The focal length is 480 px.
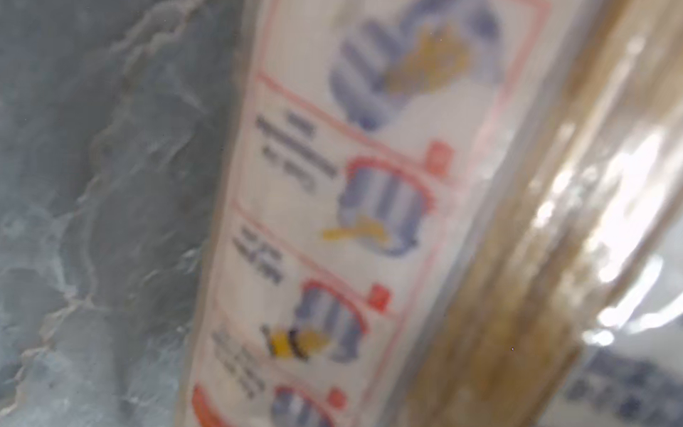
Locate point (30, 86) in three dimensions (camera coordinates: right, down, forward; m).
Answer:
(-0.046, -0.018, 0.072)

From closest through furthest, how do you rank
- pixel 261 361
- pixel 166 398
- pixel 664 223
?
pixel 664 223, pixel 261 361, pixel 166 398

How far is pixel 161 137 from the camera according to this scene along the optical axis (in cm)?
7.4

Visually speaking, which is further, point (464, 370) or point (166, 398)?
point (166, 398)

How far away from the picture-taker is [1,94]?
0.239 feet

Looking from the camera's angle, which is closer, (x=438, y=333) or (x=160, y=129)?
(x=438, y=333)

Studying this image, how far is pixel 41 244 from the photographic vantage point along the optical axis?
8.5 cm

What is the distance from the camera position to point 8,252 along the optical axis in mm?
86

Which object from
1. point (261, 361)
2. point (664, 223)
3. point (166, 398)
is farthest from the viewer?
point (166, 398)

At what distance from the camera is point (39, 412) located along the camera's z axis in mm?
105

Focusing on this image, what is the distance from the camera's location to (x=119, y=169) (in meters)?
0.077

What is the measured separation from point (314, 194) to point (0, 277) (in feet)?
0.239

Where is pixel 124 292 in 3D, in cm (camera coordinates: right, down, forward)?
(-4.0, 1.4, 8.8)

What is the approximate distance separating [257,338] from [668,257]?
0.144ft

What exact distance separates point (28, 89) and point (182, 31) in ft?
0.085

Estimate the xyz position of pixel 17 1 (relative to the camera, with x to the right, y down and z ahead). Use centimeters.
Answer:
(-4.4, -2.7, 6.7)

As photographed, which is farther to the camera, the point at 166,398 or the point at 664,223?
the point at 166,398

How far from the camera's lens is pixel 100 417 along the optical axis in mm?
104

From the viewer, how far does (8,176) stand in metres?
0.079

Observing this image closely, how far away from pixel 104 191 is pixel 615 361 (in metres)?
0.075

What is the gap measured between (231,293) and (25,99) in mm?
44

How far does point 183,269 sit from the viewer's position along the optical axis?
3.34 inches

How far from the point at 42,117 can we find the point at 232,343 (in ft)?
0.147
